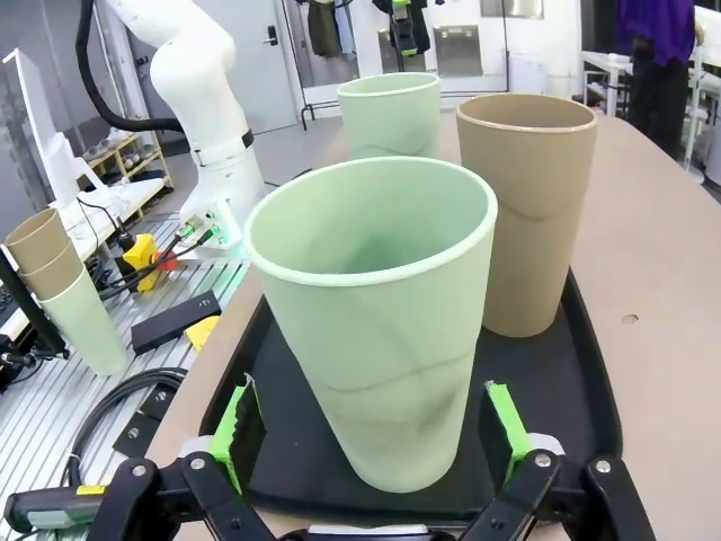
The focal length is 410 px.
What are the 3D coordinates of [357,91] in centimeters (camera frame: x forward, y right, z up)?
(33.4, -0.7, 16.7)

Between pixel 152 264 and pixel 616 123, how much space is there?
90.3 cm

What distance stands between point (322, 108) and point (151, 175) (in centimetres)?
178.1

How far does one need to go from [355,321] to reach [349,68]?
13.030ft

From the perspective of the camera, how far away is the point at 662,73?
1373 millimetres

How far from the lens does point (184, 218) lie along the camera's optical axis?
28.07 inches

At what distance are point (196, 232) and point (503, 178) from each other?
0.627 metres

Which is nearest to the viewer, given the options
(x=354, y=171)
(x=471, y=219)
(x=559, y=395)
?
(x=471, y=219)

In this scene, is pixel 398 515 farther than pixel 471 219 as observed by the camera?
Yes

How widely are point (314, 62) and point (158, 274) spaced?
349.9 centimetres

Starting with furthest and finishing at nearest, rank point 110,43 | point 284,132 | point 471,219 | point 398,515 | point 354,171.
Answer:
point 284,132
point 110,43
point 398,515
point 354,171
point 471,219

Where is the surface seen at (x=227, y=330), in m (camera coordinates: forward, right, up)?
(0.337, -0.120, -0.042)

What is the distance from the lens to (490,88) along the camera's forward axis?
3.485 m

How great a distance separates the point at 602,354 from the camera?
0.794 ft

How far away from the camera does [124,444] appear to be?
394 mm

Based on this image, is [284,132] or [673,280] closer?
[673,280]

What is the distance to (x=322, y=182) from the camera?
0.168 metres

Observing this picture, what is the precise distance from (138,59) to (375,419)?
505.2cm

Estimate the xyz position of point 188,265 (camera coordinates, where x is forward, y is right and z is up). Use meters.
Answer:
(0.714, -0.330, 0.031)

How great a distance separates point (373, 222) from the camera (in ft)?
0.597

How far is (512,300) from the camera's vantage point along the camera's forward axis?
10.35 inches

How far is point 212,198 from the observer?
67.8 cm

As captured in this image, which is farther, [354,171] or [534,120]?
[534,120]
